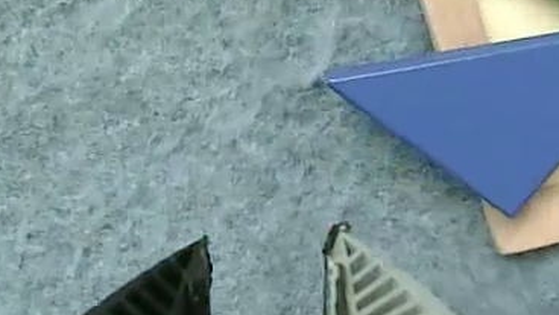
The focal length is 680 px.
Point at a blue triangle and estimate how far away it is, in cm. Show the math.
Pixel: (497, 113)
Edge pixels: (504, 42), (530, 195)
Size in pixels = √((530 - 504)² + (195 - 42)²) = 155 px
Physical size ≈ 3.1 cm
Distance = focal length × physical size / size in pixels = 680 × 3.1 / 155 = 13.6 cm
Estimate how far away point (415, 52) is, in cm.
14.7
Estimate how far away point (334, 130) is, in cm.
15.4
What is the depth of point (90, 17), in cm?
15.5
